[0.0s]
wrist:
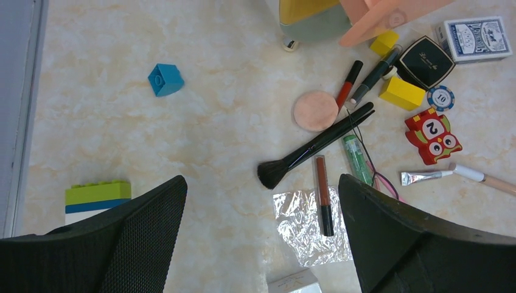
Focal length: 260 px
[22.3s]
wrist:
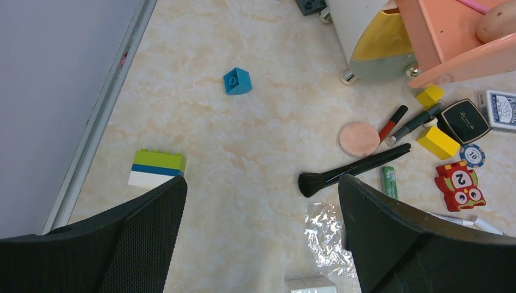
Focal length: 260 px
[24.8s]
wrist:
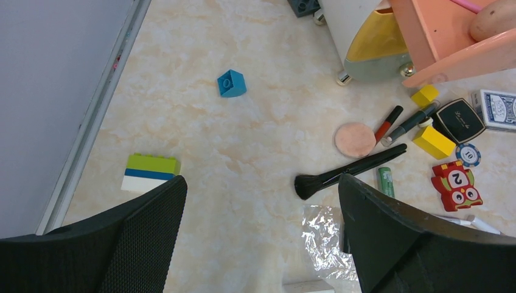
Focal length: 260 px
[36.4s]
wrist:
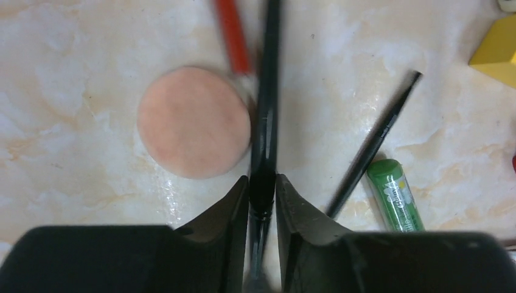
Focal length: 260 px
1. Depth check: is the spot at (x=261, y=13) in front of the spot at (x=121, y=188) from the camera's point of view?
yep
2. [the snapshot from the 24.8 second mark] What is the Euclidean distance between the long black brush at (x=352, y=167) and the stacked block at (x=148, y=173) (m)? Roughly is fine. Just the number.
0.29
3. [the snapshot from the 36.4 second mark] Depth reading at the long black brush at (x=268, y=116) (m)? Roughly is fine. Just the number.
0.14
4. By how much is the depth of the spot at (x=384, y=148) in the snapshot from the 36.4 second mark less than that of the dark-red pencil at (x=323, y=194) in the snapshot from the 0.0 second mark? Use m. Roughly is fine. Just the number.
0.19
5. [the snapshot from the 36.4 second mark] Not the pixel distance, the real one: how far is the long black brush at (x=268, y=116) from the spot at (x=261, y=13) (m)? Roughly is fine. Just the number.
0.05
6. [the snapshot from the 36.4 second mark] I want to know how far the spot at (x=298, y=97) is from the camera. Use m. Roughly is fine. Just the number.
0.14
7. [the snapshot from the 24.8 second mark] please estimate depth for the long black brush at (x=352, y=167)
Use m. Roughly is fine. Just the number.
0.39
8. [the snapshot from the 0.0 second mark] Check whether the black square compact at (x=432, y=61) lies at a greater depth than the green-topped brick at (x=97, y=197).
yep
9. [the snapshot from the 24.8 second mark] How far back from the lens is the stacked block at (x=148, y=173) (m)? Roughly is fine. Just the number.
0.35
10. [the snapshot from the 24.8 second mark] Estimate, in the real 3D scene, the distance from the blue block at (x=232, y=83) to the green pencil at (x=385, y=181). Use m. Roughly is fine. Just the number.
0.27
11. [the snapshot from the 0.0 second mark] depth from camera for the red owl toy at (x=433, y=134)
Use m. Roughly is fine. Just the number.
0.35
